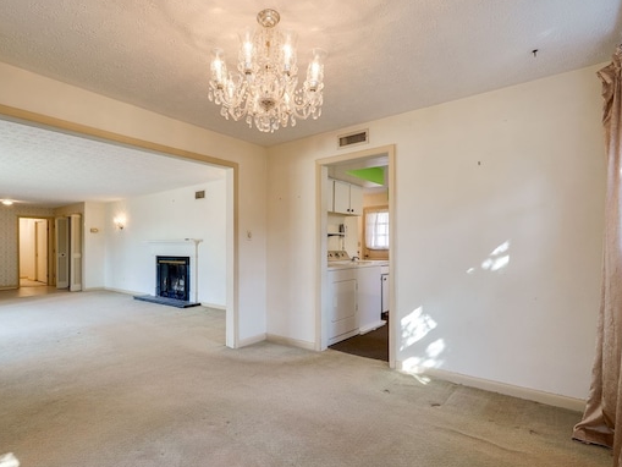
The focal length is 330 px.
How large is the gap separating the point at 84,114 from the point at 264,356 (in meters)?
3.00

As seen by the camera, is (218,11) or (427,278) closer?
(218,11)

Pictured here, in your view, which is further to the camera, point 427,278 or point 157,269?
point 157,269

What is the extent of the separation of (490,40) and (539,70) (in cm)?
72

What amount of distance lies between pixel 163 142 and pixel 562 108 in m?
3.57

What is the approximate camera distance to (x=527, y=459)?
2.01m

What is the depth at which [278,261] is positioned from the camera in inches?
171

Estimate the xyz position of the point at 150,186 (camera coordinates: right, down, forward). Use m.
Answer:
(-3.63, -1.05, 7.06)

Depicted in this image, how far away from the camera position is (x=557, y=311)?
276 cm

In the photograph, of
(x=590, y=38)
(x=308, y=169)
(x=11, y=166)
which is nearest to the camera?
(x=590, y=38)

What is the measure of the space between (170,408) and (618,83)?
3806 mm

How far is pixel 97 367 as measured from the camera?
314cm

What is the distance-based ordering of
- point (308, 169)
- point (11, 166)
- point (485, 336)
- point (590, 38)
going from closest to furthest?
1. point (590, 38)
2. point (485, 336)
3. point (308, 169)
4. point (11, 166)

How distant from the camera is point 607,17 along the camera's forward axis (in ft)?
7.04

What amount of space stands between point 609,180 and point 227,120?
3177 millimetres

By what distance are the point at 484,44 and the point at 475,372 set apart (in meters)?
2.62

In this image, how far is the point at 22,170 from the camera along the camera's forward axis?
519cm

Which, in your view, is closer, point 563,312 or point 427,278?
point 563,312

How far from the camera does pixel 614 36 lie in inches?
91.7

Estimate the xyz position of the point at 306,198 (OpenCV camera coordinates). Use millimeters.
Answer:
(-87, -431, 4125)

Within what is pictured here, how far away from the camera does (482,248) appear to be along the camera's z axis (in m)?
3.06

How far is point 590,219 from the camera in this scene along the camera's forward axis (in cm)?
268

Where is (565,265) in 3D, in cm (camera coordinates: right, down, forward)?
(197, 26, 275)
